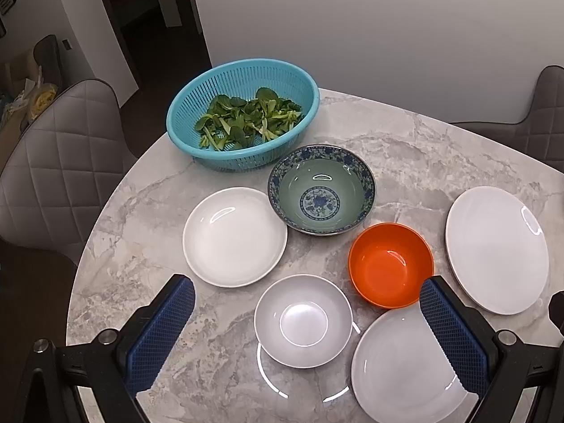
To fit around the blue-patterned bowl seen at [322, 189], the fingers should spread 0.152 m.
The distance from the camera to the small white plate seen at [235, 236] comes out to 0.405 m.
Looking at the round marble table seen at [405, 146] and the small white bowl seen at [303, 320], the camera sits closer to the small white bowl.
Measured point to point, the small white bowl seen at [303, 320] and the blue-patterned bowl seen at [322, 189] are 0.198 m apart.
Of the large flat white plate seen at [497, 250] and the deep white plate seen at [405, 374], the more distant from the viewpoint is the large flat white plate.
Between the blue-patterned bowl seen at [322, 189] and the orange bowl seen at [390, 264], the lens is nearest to the orange bowl.
